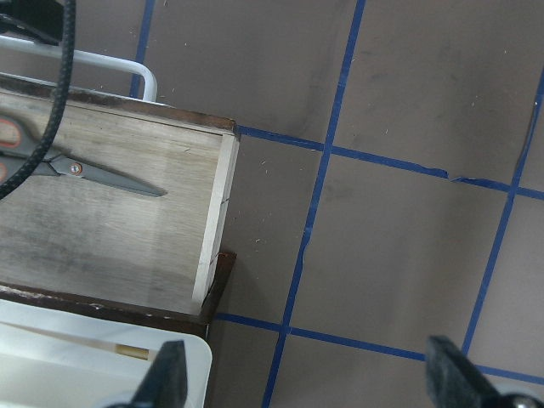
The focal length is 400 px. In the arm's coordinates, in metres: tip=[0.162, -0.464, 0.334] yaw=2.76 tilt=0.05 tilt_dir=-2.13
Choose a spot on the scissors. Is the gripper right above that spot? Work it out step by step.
Scissors: at (19, 146)
Going straight down, the gripper lands at: (283, 235)
Offset right in the image: about -0.240 m
Offset up in the image: about 0.105 m
Image right, in the arm's axes = (cos(yaw), sin(yaw)) = (cos(2.76), sin(2.76)) = (-0.928, 0.372)
Image up, in the arm's axes = (-sin(yaw), cos(yaw)) = (-0.372, -0.928)
Move = offset right * image right + offset up * image up = -0.240 * (-0.928, 0.372) + 0.105 * (-0.372, -0.928) = (0.184, -0.187) m
New position = tip + move = (0.162, -0.464) + (0.184, -0.187) = (0.346, -0.651) m
Distance to move = sqrt(0.184^2 + (-0.187)^2) = 0.262 m
Lined up (within 0.02 m)? 0.262 >= 0.02, so no
